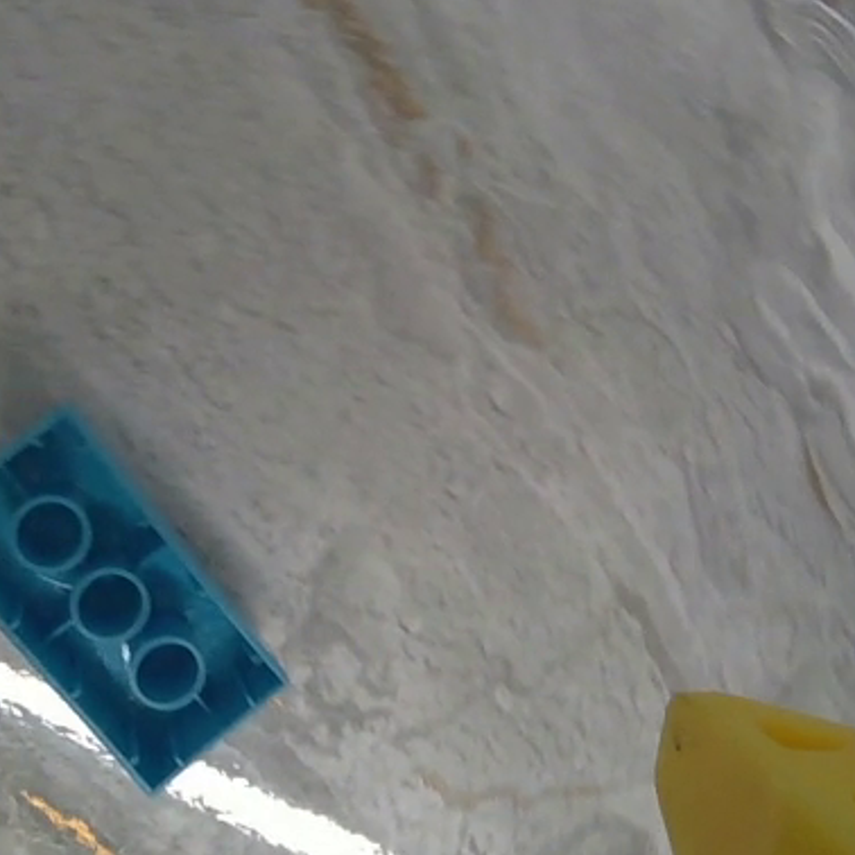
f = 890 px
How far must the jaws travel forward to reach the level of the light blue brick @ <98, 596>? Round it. Something like 0.06 metres.
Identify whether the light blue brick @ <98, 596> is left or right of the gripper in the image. left
